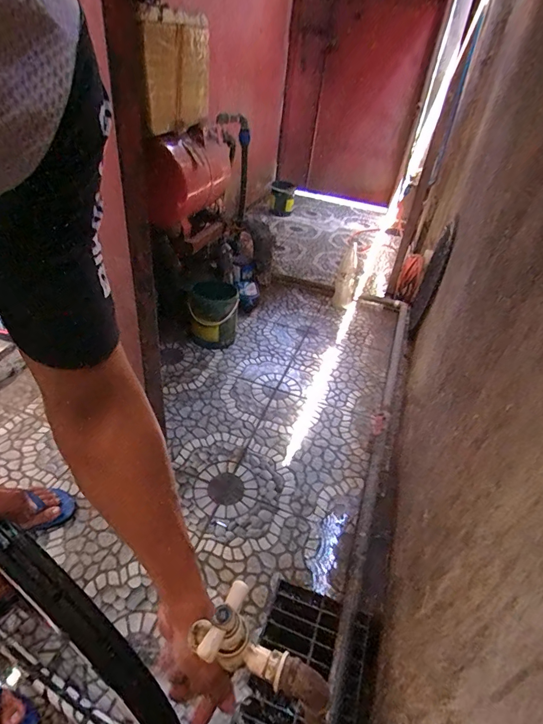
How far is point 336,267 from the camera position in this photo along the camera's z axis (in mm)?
2019

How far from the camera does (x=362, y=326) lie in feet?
5.313

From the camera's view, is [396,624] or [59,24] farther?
[396,624]

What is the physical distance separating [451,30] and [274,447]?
2.435 meters

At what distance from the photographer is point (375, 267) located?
2.099m

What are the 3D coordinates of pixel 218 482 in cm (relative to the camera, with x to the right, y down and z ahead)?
(-13.9, 31.5, 103.0)

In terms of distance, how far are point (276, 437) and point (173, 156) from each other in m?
0.933

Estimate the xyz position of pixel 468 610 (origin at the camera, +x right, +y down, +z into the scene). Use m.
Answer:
(0.220, 0.277, 0.441)

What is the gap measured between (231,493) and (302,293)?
1.051 m

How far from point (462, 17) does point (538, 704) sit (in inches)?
107.55

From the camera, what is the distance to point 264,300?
1690 millimetres

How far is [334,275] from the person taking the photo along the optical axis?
198.0 centimetres

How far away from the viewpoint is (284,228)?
2.451 meters

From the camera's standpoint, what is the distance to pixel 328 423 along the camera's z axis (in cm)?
119.9

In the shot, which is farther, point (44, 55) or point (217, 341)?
point (217, 341)

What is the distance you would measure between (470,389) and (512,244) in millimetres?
284

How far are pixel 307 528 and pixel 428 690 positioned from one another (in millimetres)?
475

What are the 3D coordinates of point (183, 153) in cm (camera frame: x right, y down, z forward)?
(-28.4, -67.7, 127.9)

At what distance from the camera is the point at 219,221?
5.444 ft

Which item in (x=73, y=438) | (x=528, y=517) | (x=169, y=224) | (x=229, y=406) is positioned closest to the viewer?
(x=73, y=438)

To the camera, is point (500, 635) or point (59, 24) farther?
point (500, 635)

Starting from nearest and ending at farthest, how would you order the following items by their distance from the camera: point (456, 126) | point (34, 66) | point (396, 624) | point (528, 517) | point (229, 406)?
point (34, 66), point (528, 517), point (396, 624), point (229, 406), point (456, 126)

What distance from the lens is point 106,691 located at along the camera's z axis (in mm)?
677
